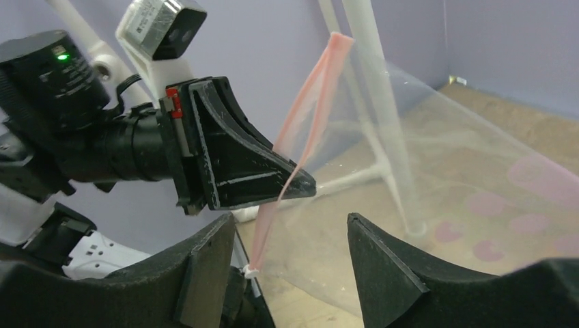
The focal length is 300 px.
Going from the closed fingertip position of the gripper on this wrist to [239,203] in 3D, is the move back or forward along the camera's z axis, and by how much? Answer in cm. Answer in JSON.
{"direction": "forward", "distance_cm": 9.2}

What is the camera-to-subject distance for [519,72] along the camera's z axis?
2.170ft

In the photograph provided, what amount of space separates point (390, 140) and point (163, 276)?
13.56 inches

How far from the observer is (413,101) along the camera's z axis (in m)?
0.833

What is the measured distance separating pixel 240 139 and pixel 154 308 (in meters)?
0.168

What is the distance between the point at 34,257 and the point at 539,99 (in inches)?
38.46

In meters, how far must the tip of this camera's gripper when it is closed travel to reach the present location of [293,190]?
0.094

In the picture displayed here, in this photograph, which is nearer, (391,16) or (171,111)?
(171,111)

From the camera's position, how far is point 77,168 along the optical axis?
23.9 cm

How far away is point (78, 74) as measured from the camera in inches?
7.89

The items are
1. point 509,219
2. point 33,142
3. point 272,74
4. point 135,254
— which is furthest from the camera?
point 272,74

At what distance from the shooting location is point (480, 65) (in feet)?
2.445

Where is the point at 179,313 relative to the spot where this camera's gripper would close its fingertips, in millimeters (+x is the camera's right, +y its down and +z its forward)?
(-28, 12, -72)

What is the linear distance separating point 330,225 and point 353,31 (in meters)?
0.433

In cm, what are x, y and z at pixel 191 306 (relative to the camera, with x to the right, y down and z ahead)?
(-3.0, 4.0, 8.4)

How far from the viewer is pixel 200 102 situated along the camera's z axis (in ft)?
0.683

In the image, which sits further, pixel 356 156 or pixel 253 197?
pixel 356 156

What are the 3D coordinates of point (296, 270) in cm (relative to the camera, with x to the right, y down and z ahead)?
(0.4, 20.4, 58.8)

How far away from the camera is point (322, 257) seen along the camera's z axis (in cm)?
58.8

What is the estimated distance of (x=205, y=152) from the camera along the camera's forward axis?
0.219 meters

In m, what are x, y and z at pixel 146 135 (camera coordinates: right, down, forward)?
(-0.112, -0.024, 0.223)

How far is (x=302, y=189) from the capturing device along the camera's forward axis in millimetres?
243

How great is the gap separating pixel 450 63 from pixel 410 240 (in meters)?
0.581

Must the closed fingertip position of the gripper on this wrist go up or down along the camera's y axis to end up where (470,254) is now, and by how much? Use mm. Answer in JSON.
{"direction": "down", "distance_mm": 116}

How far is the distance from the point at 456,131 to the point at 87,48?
2.434 ft

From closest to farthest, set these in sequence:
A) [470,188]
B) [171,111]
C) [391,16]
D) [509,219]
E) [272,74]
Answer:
[171,111]
[509,219]
[470,188]
[272,74]
[391,16]

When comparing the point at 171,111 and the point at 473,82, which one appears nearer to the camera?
the point at 171,111
